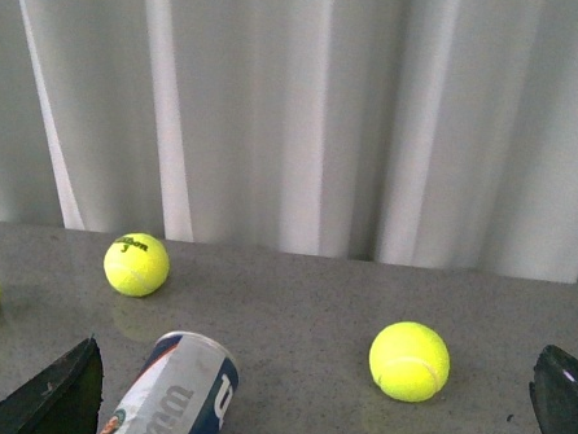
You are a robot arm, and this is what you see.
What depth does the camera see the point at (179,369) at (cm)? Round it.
37 cm
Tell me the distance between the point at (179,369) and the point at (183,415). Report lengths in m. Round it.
0.04 m
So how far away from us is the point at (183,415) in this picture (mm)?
343 mm
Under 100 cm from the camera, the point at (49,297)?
yes
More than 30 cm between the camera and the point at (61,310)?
yes
